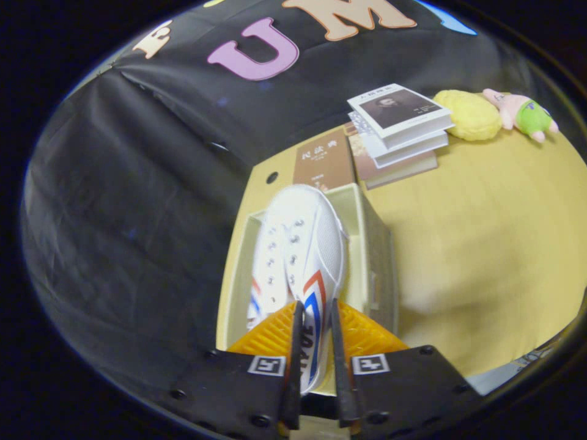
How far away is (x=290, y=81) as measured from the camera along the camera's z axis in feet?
1.768

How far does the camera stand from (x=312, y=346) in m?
0.115

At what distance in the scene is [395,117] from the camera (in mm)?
286

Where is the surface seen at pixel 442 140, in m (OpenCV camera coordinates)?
(0.255, -0.168, 0.254)

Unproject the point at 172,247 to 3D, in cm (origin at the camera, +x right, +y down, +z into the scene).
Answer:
(-46.8, 11.1, 66.1)

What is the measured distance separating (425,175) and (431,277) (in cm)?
21.4

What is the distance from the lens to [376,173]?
34.5 centimetres

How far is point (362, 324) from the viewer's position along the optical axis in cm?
9.7

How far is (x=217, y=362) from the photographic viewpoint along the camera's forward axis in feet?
0.190

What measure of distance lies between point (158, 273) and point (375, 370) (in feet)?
2.518

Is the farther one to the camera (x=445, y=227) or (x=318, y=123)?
(x=318, y=123)

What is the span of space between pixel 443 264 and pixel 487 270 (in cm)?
7.3

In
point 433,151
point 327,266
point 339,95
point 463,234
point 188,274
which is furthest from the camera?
point 188,274

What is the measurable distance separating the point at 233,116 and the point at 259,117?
4.64 inches

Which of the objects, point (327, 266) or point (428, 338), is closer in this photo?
point (327, 266)

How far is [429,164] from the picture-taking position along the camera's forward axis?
29.2cm

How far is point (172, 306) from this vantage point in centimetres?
57.2
